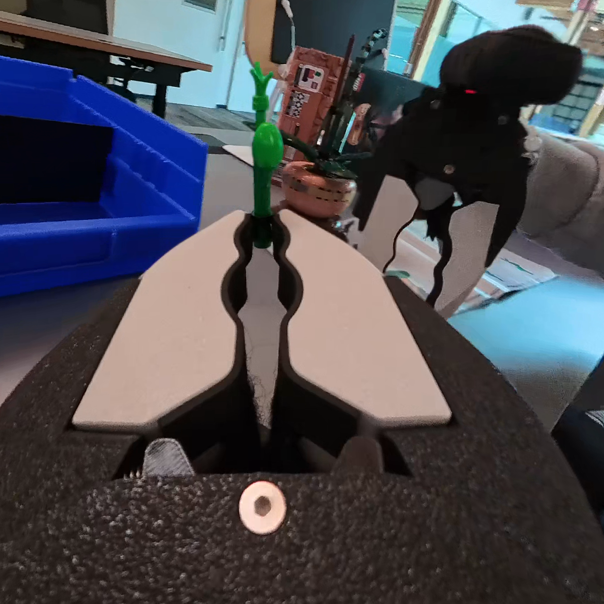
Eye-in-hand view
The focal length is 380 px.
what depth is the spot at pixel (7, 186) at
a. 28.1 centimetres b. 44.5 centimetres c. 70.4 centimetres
a
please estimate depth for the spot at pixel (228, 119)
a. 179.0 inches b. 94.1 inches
a
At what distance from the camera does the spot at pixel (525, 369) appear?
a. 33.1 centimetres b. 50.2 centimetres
a
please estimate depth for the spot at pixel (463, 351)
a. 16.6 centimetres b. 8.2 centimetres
b
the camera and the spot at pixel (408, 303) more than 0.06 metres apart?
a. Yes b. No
a
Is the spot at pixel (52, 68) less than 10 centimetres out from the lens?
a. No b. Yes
a
